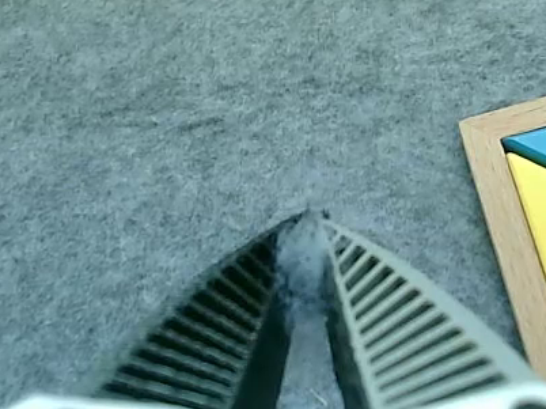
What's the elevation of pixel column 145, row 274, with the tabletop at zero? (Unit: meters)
0.000 meters
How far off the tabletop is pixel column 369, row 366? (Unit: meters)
0.078 meters
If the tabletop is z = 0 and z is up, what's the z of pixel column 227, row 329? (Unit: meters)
0.076 meters
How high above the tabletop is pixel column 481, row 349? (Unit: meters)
0.075 meters
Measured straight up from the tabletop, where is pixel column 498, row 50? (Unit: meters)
0.000 meters
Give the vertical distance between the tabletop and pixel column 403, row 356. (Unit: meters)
0.076 meters
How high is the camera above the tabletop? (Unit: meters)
0.171 meters
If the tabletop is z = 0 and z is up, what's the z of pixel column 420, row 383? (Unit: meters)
0.080 meters
